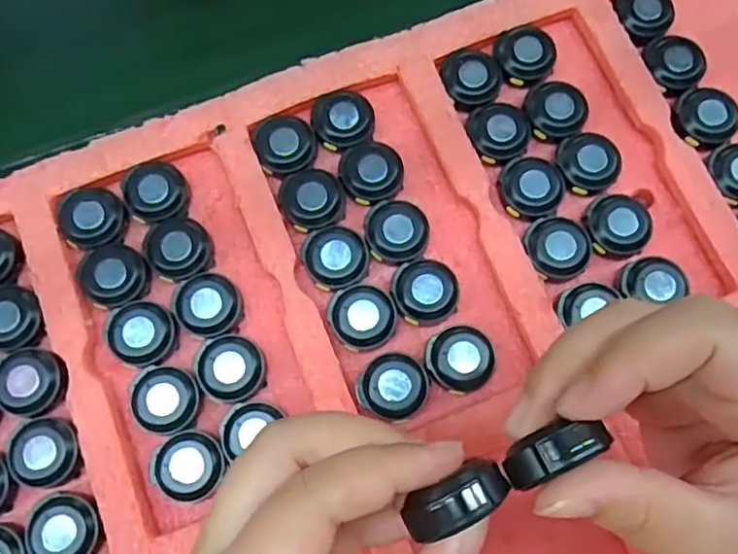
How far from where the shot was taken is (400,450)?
0.172 metres

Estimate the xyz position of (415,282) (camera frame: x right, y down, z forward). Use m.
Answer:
(0.021, 0.002, 0.295)

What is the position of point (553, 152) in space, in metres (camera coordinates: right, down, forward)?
(0.089, -0.060, 0.318)

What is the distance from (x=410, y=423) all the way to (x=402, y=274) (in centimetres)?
6.6

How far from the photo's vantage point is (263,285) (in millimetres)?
308

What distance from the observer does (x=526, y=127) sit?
1.039 feet

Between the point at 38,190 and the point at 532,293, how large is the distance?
234 millimetres

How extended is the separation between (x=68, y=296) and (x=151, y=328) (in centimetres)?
4.2

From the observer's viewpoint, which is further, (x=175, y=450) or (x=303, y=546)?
(x=175, y=450)

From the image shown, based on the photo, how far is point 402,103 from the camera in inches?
13.06

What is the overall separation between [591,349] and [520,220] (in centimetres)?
14.0

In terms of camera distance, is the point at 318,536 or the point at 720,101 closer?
the point at 318,536

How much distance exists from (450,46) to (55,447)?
259 mm

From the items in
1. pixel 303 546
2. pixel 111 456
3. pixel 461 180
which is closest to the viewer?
pixel 303 546

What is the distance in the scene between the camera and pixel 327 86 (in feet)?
1.053

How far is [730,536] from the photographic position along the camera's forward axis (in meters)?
0.171

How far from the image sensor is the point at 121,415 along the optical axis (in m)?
0.289

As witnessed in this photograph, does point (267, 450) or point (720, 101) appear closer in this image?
point (267, 450)

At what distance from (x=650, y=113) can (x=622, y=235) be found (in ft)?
0.217

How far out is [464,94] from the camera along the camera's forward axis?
0.322 m

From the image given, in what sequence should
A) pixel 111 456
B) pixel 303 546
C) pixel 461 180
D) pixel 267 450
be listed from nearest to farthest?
pixel 303 546, pixel 267 450, pixel 111 456, pixel 461 180

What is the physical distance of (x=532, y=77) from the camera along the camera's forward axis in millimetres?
326

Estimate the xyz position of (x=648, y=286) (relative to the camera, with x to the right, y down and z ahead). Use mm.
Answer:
(125, 4, 294)
